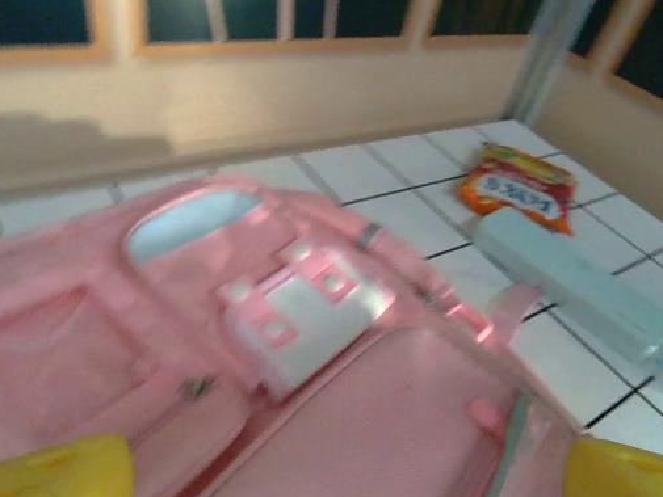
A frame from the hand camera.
Question: Give me the direct distance from point (215, 75) to the bag at (314, 442).
Answer: roughly 38.6 cm

Question: Give me the direct distance from point (118, 295) to point (138, 63).
Answer: roughly 25.5 cm

Question: Does point (118, 295) or the bag at (314, 442) sit farther from the camera?
Answer: point (118, 295)

